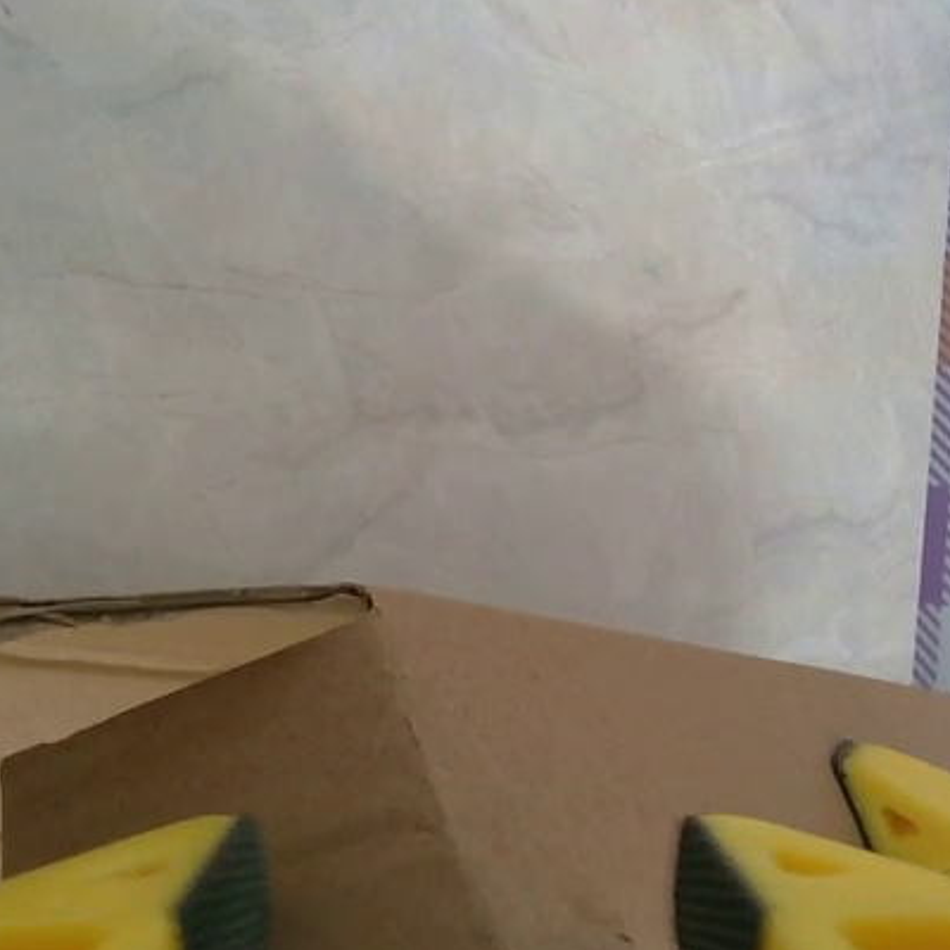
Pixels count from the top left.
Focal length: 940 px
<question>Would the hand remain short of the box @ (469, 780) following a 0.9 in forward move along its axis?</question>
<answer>No</answer>
